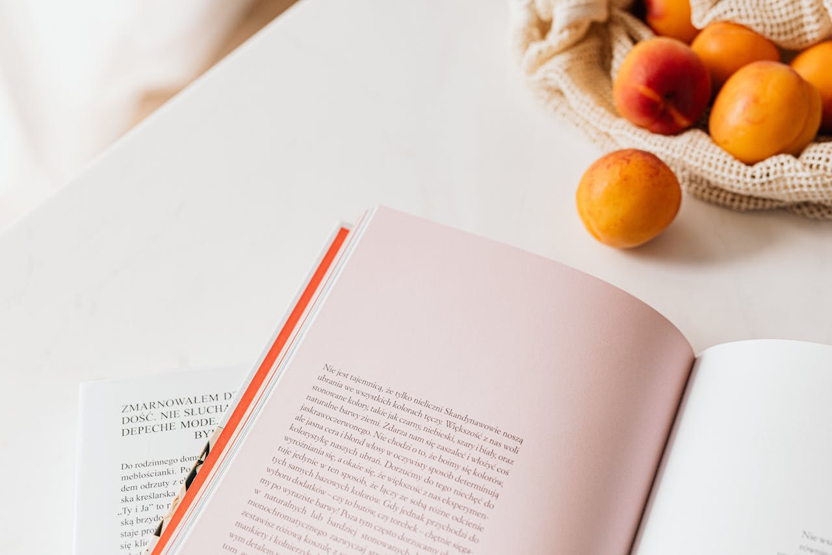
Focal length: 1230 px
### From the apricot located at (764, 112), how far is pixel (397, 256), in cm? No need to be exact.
Just about 18 cm.

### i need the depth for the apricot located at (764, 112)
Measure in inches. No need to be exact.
The depth is 21 in.

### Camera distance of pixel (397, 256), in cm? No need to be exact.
Around 49 cm.

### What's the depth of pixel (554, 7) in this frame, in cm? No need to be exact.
It's roughly 58 cm from the lens.

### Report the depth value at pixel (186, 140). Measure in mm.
Looks like 584 mm.

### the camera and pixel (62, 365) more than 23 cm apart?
yep

